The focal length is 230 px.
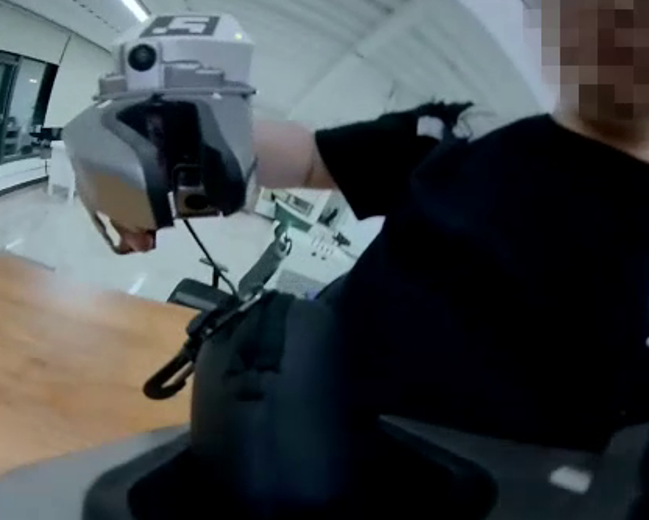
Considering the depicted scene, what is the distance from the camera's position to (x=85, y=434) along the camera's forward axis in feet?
0.569

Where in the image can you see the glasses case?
(272, 392)

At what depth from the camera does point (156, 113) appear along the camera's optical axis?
0.335ft

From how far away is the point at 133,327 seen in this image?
0.389 meters

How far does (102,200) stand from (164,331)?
0.489 meters

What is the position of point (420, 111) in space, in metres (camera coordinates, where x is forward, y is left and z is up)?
(0.273, -0.121, 0.185)

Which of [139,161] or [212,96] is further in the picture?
[212,96]

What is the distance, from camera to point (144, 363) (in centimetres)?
33.7

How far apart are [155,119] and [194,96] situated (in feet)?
0.081

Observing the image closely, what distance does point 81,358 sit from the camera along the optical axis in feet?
0.866

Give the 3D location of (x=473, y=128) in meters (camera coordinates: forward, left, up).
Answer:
(0.233, -0.163, 0.146)

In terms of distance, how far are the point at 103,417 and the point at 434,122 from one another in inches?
24.16

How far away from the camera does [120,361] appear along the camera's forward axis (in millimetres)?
310

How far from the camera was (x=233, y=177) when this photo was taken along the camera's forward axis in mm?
71

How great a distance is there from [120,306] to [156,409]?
276 millimetres

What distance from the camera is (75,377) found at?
0.757 feet
